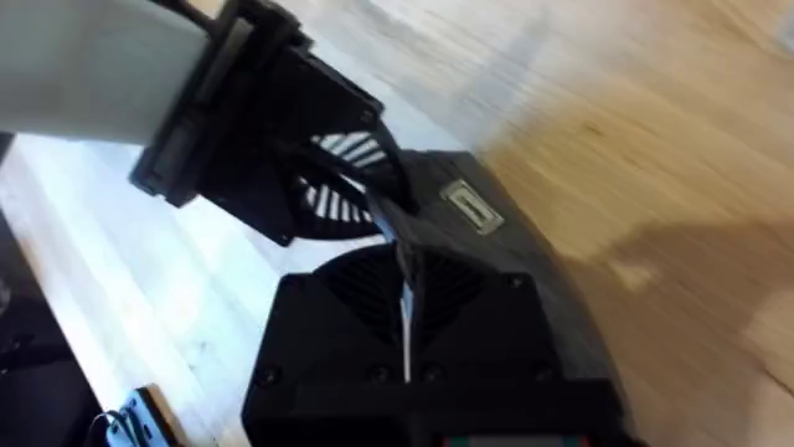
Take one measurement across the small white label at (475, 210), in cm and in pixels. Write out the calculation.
Actual size ≈ 3.5 cm
Edge pixels: (450, 185), (494, 229)
Apparent size = √((494 - 450)² + (229 - 185)²) = 62 px
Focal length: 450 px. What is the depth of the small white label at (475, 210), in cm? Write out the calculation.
Distance = focal length · actual size / apparent size = 450 · 3.5 / 62 = 25.4 cm
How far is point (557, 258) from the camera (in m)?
0.290
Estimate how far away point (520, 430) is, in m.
0.094
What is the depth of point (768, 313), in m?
0.240
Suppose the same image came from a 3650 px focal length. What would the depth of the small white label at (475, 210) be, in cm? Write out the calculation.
Distance = focal length · actual size / apparent size = 3650 · 3.5 / 62 = 206.0 cm
